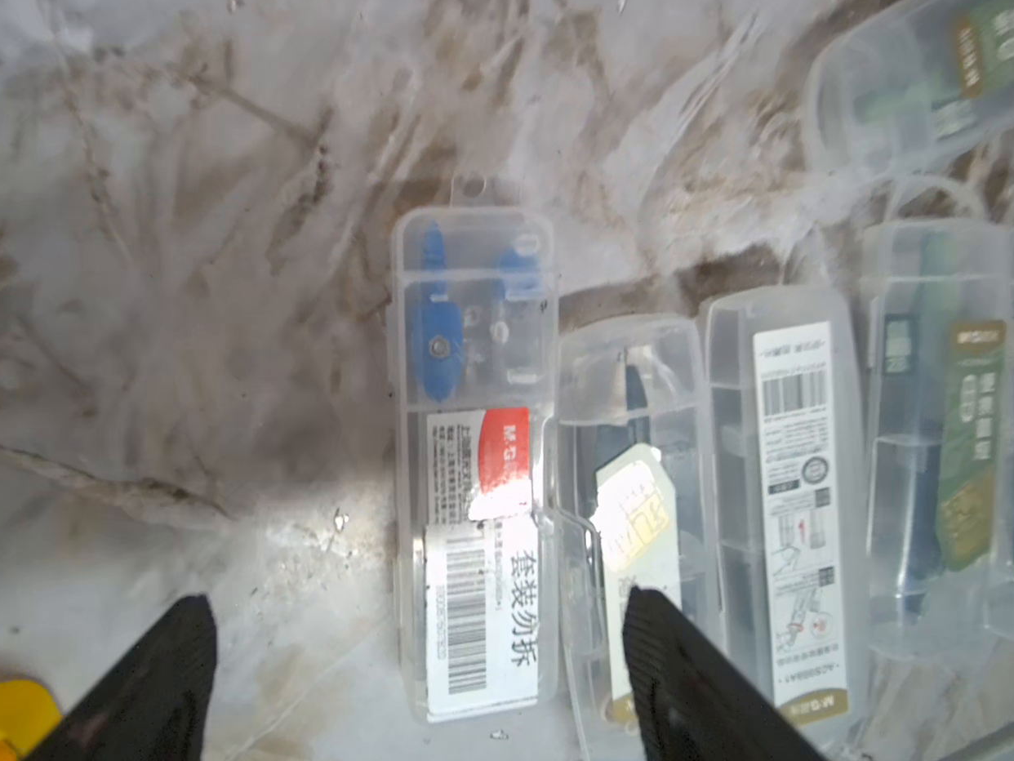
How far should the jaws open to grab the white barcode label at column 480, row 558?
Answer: roughly 33 mm
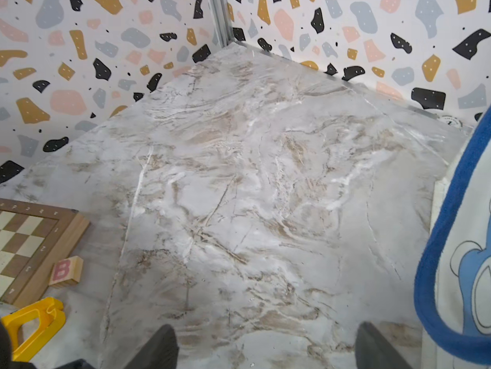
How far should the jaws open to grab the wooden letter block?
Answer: roughly 37 mm
